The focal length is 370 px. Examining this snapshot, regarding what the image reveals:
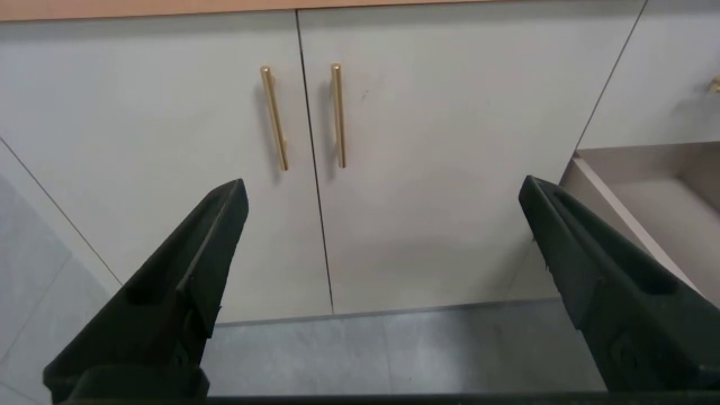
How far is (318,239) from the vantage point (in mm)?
654

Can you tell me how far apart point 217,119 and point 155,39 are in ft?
0.36

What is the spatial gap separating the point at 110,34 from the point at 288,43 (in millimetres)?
185

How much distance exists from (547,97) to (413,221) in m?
0.28

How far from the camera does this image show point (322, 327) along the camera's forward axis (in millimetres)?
922

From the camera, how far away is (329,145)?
0.52 m

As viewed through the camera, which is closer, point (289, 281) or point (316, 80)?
point (316, 80)

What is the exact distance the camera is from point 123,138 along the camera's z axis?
1.560 feet

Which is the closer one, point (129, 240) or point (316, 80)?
point (316, 80)

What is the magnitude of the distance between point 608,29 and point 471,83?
0.17 meters

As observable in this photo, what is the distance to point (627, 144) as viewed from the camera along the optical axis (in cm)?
57.7

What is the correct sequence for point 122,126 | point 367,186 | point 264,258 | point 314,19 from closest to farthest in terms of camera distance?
point 314,19 < point 122,126 < point 367,186 < point 264,258

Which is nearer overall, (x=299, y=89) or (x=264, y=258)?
(x=299, y=89)

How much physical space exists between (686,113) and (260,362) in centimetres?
93.8

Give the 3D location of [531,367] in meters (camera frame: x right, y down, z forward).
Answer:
(0.414, 0.384, 0.865)

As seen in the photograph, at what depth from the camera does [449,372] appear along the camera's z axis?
0.85 m

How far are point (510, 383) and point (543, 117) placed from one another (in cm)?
62.6

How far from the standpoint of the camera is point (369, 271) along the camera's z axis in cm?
74.0

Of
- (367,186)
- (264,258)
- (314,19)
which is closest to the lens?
(314,19)

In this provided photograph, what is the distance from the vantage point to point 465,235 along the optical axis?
691 mm

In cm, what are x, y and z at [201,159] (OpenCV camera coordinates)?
(-21.5, -6.5, 50.8)

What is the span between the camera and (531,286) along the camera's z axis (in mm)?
847

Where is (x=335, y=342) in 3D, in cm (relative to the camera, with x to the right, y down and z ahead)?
(-5.2, 33.3, 89.5)
